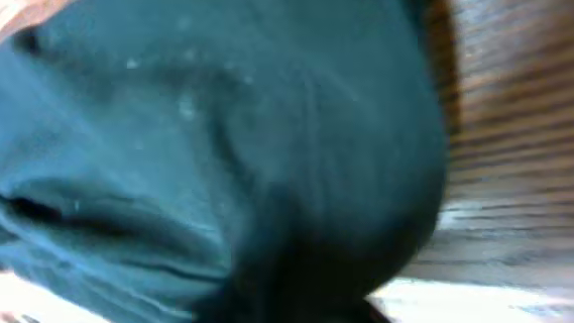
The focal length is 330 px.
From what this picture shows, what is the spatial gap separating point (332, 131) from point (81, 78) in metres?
0.079

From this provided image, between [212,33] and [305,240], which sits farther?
[305,240]

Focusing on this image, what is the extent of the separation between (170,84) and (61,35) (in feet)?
0.134

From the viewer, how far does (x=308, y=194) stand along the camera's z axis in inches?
3.13

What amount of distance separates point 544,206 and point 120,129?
10.8cm

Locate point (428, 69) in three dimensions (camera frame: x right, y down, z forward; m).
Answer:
(0.023, -0.015, 0.053)

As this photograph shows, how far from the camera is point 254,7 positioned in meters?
0.059

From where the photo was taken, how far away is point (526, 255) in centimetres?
6.7

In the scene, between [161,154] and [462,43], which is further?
[161,154]

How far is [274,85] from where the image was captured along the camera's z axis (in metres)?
0.068

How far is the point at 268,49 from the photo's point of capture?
0.063 meters

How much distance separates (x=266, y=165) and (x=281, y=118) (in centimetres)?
1.4

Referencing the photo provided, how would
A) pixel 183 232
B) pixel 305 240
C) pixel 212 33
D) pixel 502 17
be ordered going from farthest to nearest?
pixel 183 232 > pixel 305 240 > pixel 212 33 > pixel 502 17

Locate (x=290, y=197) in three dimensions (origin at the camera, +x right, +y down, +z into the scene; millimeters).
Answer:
(1, 9, 83)

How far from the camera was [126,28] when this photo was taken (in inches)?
3.02

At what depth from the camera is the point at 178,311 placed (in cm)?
14.8

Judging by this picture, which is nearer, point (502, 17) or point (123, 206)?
point (502, 17)

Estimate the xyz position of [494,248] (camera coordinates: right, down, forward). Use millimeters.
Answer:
(44, 18, 69)

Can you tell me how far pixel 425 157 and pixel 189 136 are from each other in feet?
0.190

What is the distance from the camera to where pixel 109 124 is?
0.101m

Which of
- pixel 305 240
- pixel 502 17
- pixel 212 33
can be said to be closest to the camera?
pixel 502 17

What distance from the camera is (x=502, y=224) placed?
0.212ft

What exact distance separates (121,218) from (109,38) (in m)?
0.082
